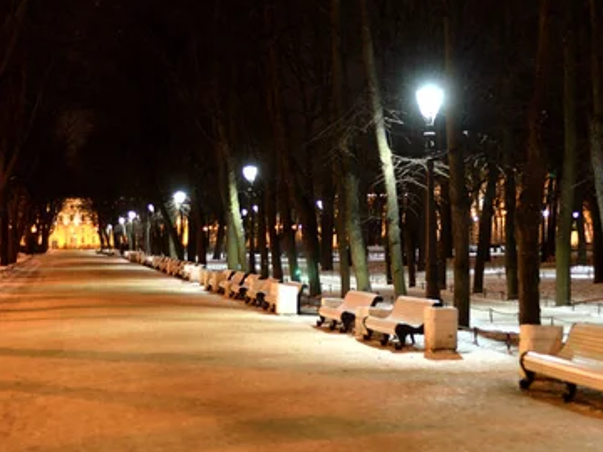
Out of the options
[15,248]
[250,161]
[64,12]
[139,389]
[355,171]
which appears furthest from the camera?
[15,248]

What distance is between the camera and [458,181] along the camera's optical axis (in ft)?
66.5

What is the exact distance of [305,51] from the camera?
35.3 meters

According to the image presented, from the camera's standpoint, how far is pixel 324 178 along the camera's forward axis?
182ft

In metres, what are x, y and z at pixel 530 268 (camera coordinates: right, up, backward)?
(3.81, -0.72, -18.20)

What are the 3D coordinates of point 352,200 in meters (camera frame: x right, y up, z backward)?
(1.26, 0.64, -27.07)

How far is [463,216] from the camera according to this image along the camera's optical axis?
66.8 ft

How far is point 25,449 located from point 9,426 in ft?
4.56

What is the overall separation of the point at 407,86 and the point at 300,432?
20828 mm

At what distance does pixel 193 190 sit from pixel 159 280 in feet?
35.0

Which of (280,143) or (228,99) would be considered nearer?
(280,143)

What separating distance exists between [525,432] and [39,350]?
34.8ft

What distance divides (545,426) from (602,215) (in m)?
15.8

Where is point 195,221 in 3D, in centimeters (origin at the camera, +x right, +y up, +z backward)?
(-623, 26, -6535)

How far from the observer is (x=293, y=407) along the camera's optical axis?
1206 centimetres

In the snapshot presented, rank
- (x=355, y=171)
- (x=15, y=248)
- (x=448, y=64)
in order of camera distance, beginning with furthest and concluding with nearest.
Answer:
(x=15, y=248), (x=355, y=171), (x=448, y=64)

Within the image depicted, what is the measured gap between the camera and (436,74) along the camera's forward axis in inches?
1179

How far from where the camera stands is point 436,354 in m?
16.4

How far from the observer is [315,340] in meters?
19.7

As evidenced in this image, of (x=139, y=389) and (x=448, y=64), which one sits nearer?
(x=139, y=389)

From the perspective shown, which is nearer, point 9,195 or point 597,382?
point 597,382

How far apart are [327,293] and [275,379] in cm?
2229

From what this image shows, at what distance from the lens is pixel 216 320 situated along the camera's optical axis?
2506cm
